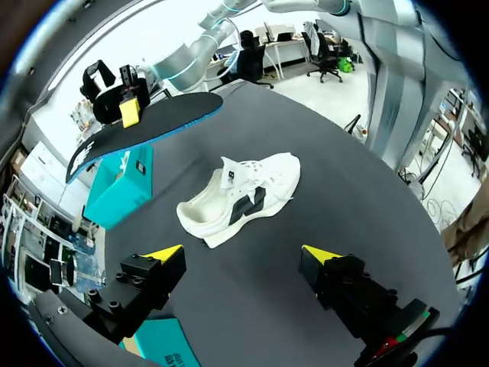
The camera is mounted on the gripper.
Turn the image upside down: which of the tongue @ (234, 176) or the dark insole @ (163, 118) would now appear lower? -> the dark insole
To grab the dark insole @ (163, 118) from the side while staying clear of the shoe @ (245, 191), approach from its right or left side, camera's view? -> left
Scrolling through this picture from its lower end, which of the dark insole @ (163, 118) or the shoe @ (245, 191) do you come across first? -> the shoe
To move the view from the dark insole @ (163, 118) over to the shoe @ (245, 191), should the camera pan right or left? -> right
